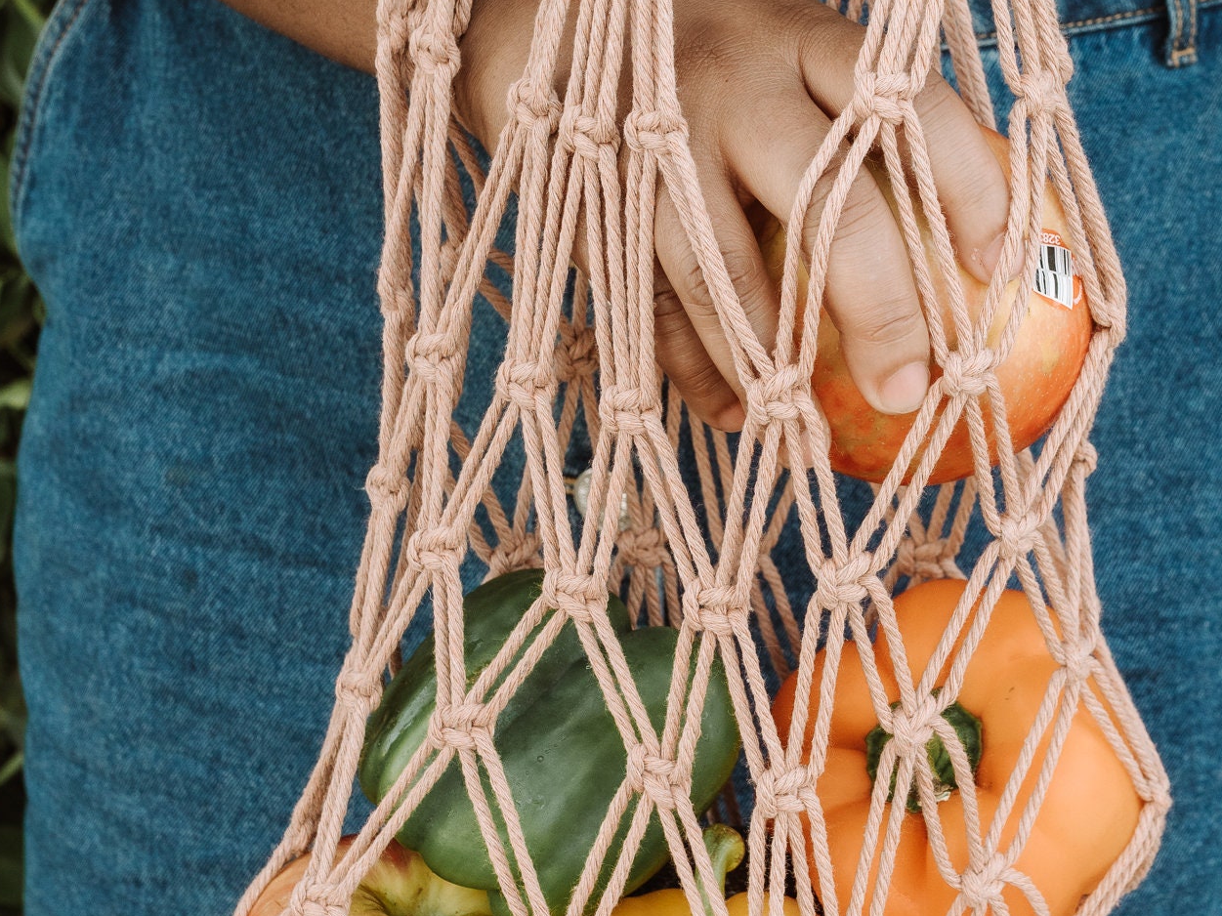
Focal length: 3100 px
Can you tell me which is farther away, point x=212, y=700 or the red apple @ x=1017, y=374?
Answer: point x=212, y=700
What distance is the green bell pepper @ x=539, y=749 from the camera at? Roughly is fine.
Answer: Depth: 761 millimetres.
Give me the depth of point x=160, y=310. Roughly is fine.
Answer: 915 millimetres, roughly.
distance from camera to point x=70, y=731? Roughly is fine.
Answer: Close to 954 millimetres.
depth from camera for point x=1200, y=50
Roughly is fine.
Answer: 873 millimetres.
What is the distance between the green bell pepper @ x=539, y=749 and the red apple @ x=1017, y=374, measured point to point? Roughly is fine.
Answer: It's about 153 millimetres.
